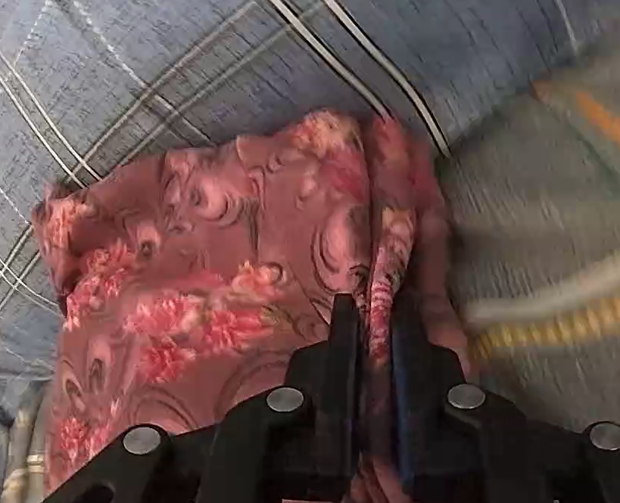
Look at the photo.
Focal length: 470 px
Query: When you look at this photo, can you tell me which of the two, pixel 366,4 or pixel 552,364, is positioned farther away from the camera that took it?
A. pixel 552,364
B. pixel 366,4
Result: B.
Query: Work out how far pixel 193,376 is from the camera's viewpoint.
A. 146 millimeters
B. 100 millimeters
Result: A.
Query: distance from camera to pixel 595,352?
A. 99 millimeters
B. 58 millimeters
Result: A.
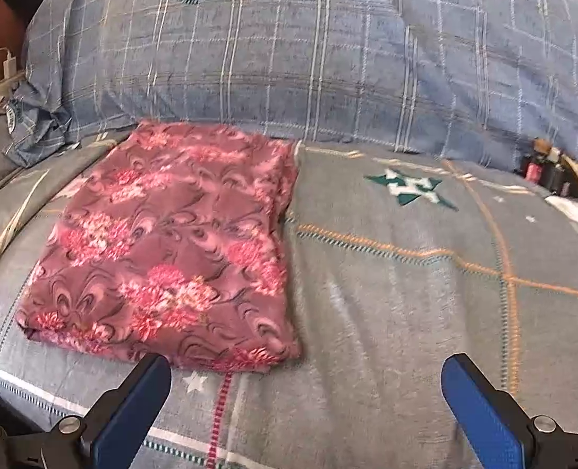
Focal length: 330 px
Query: When you look at this photo, can you tell me which of the two, pixel 115,232 or pixel 32,234, is positioned farther away from the camera that took it?
A. pixel 32,234
B. pixel 115,232
Result: A.
Query: Work out how far pixel 550,88 is from the camera's viewpoint.
A. 396 millimeters
B. 3432 millimeters
C. 813 millimeters
D. 1670 millimeters
Result: A.
Query: distance from camera to pixel 68,80?
A. 519 millimeters
B. 1091 millimeters
Result: A.
